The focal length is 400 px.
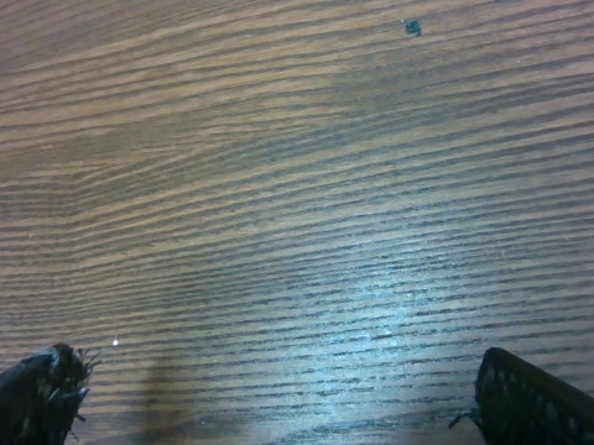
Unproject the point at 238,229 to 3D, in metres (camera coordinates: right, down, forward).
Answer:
(-0.020, 0.002, 0.133)

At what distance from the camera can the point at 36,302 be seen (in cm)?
14.1

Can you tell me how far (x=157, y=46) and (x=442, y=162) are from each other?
0.445 ft

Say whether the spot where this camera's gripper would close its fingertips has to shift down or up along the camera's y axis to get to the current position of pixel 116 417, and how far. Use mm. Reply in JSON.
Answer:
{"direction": "down", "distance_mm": 24}

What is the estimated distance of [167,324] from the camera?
126 millimetres

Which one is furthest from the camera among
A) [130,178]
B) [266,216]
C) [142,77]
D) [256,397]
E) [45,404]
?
[142,77]

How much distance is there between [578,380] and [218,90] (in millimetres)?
147

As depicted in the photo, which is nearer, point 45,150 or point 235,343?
point 235,343

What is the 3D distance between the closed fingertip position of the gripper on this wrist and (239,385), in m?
0.026

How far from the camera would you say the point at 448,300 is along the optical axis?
0.109 meters

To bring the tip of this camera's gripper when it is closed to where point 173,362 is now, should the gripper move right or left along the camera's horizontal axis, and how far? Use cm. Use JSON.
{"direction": "left", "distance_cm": 3.4}

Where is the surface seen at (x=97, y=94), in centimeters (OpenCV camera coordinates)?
(-9.0, -5.8, 17.7)

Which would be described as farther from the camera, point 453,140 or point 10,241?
point 10,241

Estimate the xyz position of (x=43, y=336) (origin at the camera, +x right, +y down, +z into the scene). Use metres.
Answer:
(-0.087, 0.039, 0.135)

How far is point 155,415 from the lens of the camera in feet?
0.379

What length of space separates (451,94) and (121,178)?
123mm

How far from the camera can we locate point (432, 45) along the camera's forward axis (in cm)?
14.3

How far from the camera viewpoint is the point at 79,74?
185 millimetres

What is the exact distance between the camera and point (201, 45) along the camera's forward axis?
0.172 metres

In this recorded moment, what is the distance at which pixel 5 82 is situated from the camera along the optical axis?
0.198m

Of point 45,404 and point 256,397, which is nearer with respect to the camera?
point 45,404

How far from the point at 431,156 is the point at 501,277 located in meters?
0.042

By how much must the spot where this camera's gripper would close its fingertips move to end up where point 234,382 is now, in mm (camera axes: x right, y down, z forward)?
(-15, 11, 19)

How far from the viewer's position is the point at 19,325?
13.9 centimetres

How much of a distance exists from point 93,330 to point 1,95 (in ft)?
0.466

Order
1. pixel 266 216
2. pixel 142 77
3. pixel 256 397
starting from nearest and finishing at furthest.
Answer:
pixel 256 397 < pixel 266 216 < pixel 142 77
